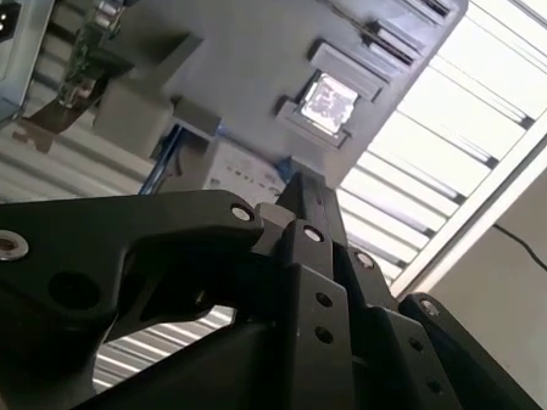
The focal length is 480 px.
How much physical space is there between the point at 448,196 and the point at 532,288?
1219 millimetres

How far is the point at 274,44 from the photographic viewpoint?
0.334 metres

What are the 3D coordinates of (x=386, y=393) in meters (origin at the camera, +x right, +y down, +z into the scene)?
(0.019, 0.032, 0.081)

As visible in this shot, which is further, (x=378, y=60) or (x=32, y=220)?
(x=378, y=60)

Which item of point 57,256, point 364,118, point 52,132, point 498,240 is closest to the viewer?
point 57,256

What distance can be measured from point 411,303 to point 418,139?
0.927 ft

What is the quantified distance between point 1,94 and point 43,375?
0.341 metres

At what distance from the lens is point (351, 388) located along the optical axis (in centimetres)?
7.2

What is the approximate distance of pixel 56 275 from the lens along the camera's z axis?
7.1 centimetres

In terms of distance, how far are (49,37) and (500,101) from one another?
0.331 meters

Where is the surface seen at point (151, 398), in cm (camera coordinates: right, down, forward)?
(-1.6, 2.6, 6.4)

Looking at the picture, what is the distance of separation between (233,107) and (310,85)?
0.059 m

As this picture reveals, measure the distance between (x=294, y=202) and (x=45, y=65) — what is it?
0.291 meters

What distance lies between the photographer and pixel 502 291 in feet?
4.637

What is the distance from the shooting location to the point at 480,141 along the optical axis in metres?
0.371

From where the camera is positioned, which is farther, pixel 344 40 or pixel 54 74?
pixel 54 74

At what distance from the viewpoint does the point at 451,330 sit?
0.107 meters

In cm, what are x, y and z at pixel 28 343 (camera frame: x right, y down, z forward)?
(-3.3, 1.9, 6.7)

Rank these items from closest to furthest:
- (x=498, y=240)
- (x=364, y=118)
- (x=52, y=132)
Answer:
(x=52, y=132)
(x=364, y=118)
(x=498, y=240)

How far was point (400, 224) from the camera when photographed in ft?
1.353

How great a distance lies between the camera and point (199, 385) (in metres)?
0.069

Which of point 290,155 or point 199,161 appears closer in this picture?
point 199,161

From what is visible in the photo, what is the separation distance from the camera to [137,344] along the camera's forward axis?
49.5cm
